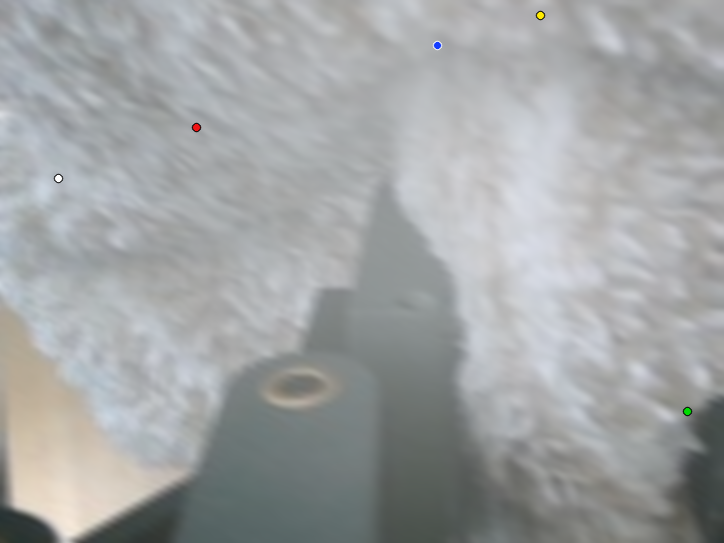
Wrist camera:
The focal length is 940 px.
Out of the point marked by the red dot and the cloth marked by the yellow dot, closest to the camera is the cloth marked by the yellow dot.
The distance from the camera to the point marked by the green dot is 73 millimeters.
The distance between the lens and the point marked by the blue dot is 72 millimeters.
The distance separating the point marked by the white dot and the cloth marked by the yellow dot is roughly 59 millimeters.
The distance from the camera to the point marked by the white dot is 102 millimeters.
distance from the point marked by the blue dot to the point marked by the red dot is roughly 27 millimeters
